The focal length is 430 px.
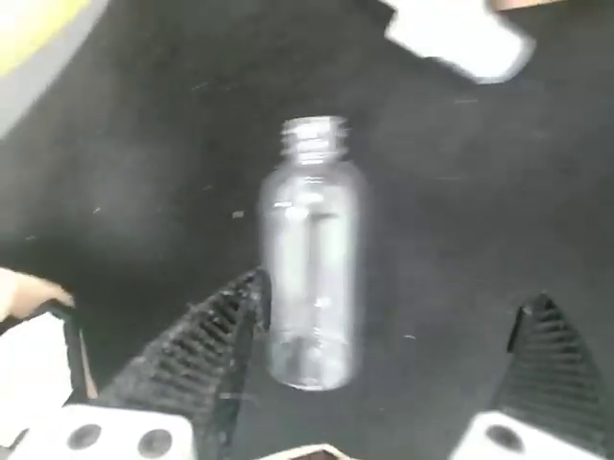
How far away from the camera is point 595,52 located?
0.571ft

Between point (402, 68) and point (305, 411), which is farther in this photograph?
point (305, 411)

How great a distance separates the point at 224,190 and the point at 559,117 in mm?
148

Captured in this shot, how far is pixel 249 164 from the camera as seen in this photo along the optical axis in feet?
0.64

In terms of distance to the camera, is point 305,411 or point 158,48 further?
point 305,411

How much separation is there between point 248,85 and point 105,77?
6.1 cm

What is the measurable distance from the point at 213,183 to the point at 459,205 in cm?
11.3

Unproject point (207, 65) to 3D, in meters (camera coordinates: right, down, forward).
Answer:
(-0.039, -0.067, 0.181)

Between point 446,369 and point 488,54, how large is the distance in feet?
0.52

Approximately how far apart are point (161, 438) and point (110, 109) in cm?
15.4

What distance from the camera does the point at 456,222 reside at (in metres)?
0.20

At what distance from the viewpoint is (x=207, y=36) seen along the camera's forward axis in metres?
0.18

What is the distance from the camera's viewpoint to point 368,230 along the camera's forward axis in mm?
206

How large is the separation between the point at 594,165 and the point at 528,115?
0.04 meters

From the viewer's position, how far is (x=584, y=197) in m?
0.20

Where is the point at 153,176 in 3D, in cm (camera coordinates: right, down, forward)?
(-6.8, -2.3, 20.0)

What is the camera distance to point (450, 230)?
204mm

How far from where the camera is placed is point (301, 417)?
0.25 m

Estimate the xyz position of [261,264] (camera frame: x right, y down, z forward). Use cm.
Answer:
(-1.9, 1.9, 21.5)

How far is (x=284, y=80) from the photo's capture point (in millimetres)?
182
